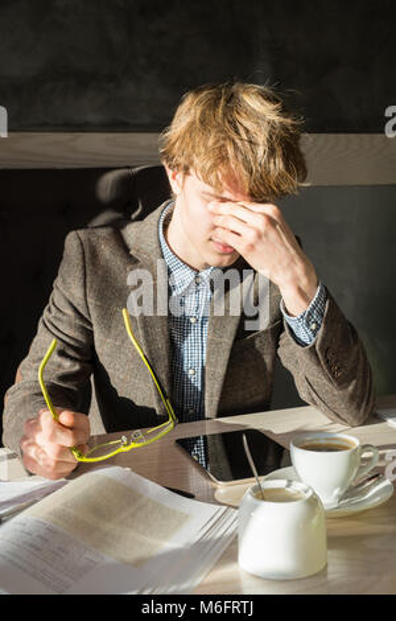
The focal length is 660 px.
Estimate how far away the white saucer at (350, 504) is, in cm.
81.7
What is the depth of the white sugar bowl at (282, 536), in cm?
63.0
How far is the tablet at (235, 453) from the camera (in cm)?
96.4
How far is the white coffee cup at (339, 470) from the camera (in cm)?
77.8
